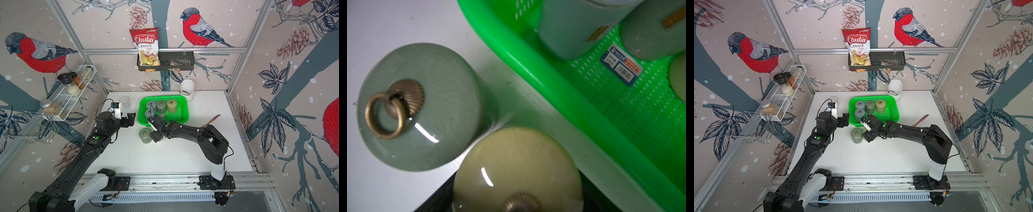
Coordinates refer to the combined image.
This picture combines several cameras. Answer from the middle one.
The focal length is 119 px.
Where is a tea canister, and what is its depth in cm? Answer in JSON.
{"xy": [518, 165], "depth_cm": 6.6}
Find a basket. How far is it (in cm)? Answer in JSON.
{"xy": [558, 87], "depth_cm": 6.5}
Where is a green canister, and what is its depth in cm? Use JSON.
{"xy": [420, 106], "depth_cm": 6.6}
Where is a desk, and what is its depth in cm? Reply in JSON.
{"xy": [392, 28], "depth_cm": 16.7}
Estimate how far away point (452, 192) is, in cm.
7.7
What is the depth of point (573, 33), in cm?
11.4
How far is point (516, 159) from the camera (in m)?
0.067
